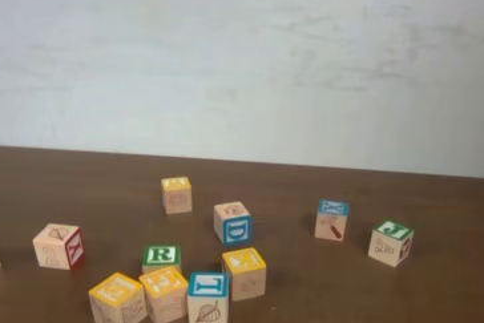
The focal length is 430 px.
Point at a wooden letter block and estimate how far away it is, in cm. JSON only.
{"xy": [390, 249], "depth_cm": 41.2}
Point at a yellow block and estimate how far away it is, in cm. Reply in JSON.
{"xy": [117, 289], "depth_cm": 33.0}
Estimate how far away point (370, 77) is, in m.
0.556
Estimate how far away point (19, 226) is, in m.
0.463
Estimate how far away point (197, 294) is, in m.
0.327
